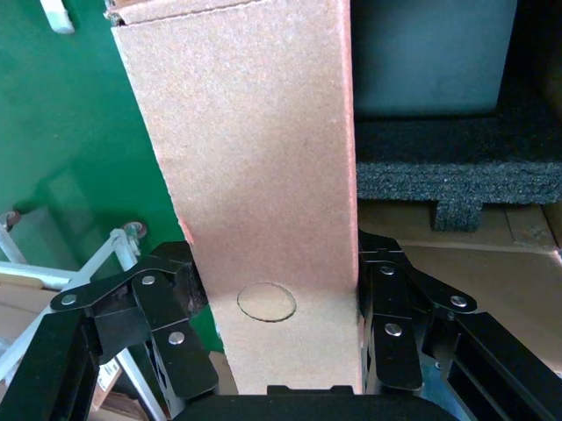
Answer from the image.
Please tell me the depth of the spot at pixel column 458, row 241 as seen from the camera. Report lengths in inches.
Around 15.1 in.
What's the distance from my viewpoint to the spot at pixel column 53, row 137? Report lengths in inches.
The spot at pixel column 53, row 137 sits about 48.5 in away.
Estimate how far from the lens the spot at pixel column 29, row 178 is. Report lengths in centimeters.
Roughly 138.9 cm from the viewpoint.
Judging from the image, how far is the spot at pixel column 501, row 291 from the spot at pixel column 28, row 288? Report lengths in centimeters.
That's roughly 128.0 cm.
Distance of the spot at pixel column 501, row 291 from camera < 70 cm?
Yes.
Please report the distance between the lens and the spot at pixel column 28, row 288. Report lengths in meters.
About 1.140 m from the camera.
